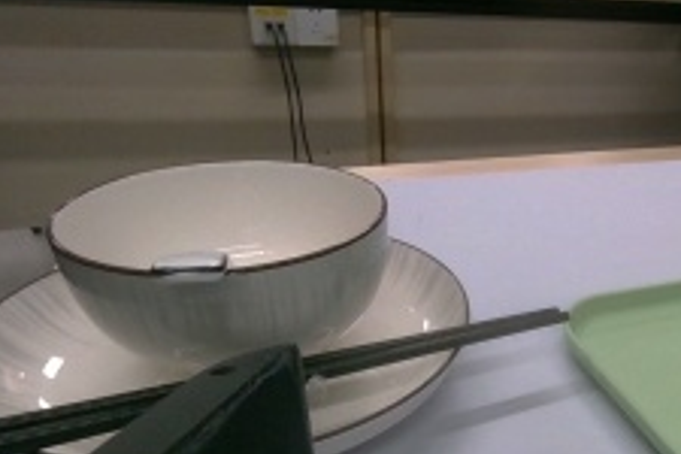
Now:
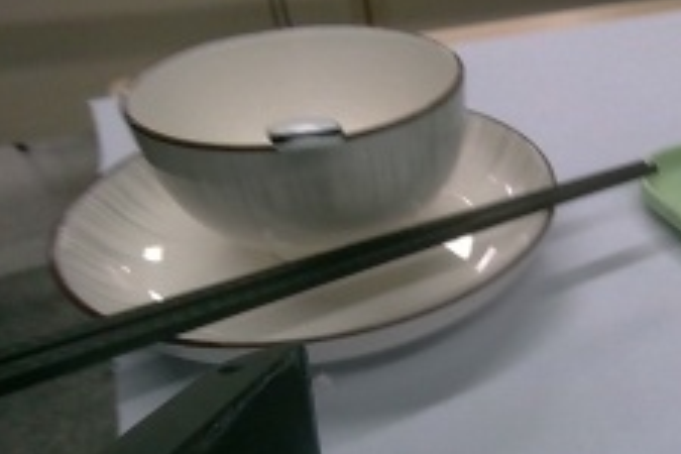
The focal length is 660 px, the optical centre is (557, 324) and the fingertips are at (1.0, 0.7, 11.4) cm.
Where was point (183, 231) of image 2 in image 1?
[99, 341]
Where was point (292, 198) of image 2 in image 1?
[188, 322]
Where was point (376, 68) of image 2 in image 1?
[315, 200]
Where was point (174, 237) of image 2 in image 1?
[94, 345]
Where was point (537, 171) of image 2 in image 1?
[456, 308]
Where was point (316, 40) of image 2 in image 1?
[257, 172]
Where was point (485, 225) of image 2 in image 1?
[386, 360]
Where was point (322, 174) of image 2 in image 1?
[217, 302]
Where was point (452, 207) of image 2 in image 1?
[364, 338]
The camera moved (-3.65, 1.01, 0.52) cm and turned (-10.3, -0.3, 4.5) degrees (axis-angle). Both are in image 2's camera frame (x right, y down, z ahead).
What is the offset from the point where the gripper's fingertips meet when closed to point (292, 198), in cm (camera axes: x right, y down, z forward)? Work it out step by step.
Match in image 1: (188, 322)
Lens distortion: small
Corrected for the turn = (188, 322) rotated by (10.3, 0.3, -4.5) degrees = (184, 232)
Shift in x = 184 - 292 = -108 px
Pixels from centre = 184 - 557 = -373 px
Depth = (focal length * move right - pixels from centre * move ahead) / shift = (660 * (-3.65) - (-373) * 0.52) / (-108) = (-2409 - (-193.96)) / (-108) = -2215.04 / (-108) = 20.5 cm
Right of the camera = (x - centre x) * depth / focal length = (292 - 557) * 20.5 / 660 = -8.2 cm
Down from the camera = (y - centre y) * depth / focal length = (198 - 324) * 20.5 / 660 = -3.9 cm
Offset = (right, down, depth) - fingertips = (-8.2, -3.9, 20.5) - (1.0, 0.7, 11.4) = (-9.2, -4.6, 9.1) cm
Between the fingers? no
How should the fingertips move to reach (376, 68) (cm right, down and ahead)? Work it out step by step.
Match in image 1: (315, 200)
Lens distortion: small
Corrected for the turn = (315, 200) rotated by (10.3, 0.3, -4.5) degrees = (293, 93)
Shift in x = 293 - 376 = -83 px
Pixels from centre = 293 - 557 = -264 px
Depth = (focal length * move right - pixels from centre * move ahead) / shift = (660 * (-3.65) - (-264) * 0.52) / (-83) = (-2409 - (-137.28)) / (-83) = -2271.72 / (-83) = 27.4 cm
Right of the camera = (x - centre x) * depth / focal length = (376 - 557) * 27.4 / 660 = -7.5 cm
Down from the camera = (y - centre y) * depth / focal length = (68 - 324) * 27.4 / 660 = -10.6 cm
Offset = (right, down, depth) - fingertips = (-7.5, -10.6, 27.4) - (1.0, 0.7, 11.4) = (-8.5, -11.3, 16.0) cm
Between the fingers? no
